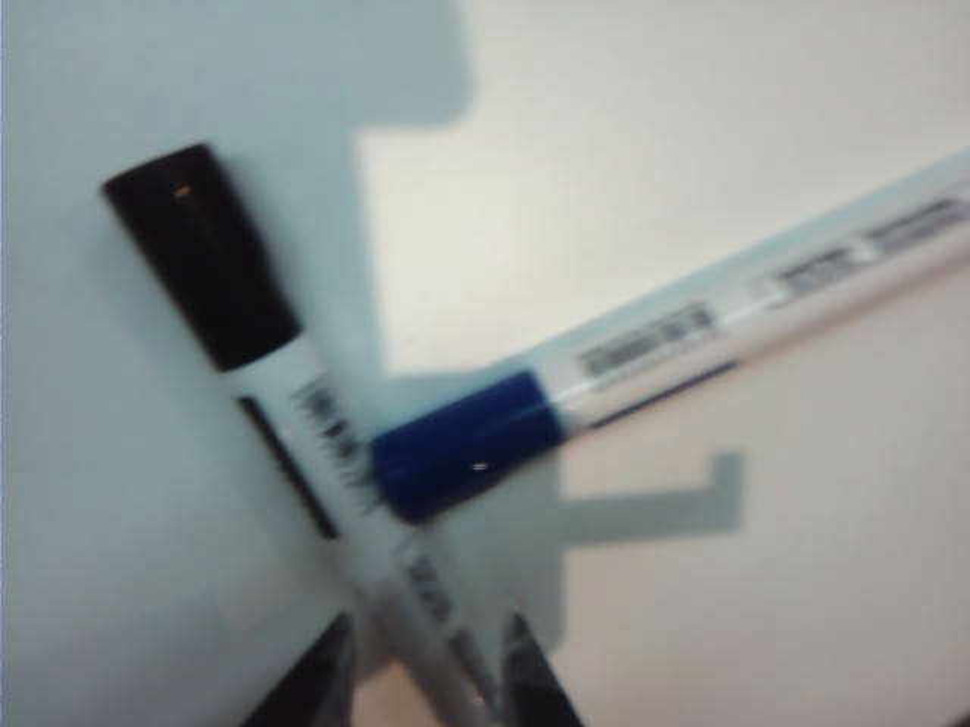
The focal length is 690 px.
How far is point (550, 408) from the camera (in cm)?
11.4
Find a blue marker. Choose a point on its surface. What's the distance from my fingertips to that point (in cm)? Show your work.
Where the fingertips would meet: pixel (430, 641), depth ≈ 9.5 cm
Blue marker: pixel (685, 333), depth ≈ 11.6 cm
Forward = object depth - fingertip depth = 11.6 - 9.5 = 2.1 cm
Right of the fingertips ≈ 4.1 cm
Down from the fingertips ≈ -4.3 cm
Total distance = √(forward² + right² + down²) = √(2.1² + 4.1² + (-4.3)²) = 6.3 cm
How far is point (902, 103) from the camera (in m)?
0.127
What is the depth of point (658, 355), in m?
0.115
